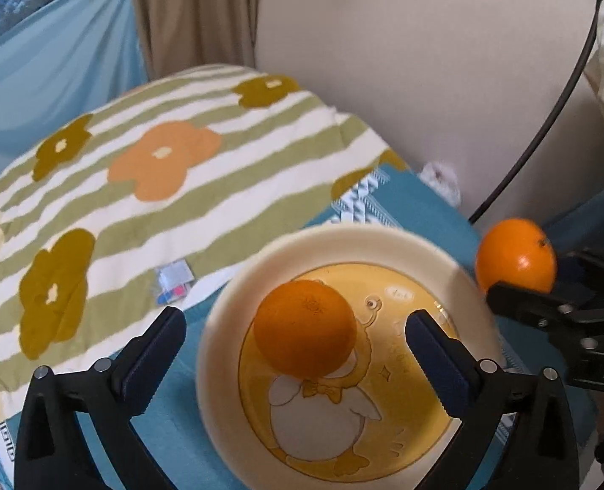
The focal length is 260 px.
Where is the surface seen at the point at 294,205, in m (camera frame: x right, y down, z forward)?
(-0.014, -0.072, 0.463)

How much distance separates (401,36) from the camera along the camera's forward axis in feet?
1.670

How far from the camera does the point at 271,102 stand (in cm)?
64.8

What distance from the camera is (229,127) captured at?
23.28 inches

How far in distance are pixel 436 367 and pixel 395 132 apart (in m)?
0.815

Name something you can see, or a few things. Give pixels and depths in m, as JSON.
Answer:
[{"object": "cream plate", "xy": [231, 311], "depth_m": 0.146}, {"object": "striped flower blanket", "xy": [151, 167], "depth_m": 0.498}, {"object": "orange", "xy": [305, 328], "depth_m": 0.126}]

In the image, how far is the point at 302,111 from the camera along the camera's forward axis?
60.7cm

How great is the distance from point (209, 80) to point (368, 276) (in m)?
0.888

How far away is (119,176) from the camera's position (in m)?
0.474

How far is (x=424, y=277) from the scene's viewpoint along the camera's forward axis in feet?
0.606

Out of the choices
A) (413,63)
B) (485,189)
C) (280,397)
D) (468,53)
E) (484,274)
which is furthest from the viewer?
(485,189)

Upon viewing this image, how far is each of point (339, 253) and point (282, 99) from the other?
624 millimetres

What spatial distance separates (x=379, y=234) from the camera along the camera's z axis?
0.183 metres

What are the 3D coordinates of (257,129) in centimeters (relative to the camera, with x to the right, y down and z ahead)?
(-10.9, -28.3, 58.7)

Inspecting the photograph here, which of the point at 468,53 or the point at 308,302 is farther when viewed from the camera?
the point at 468,53

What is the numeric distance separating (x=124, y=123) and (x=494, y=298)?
2.862 ft

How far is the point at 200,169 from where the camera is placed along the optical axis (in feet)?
1.676

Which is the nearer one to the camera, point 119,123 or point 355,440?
point 355,440
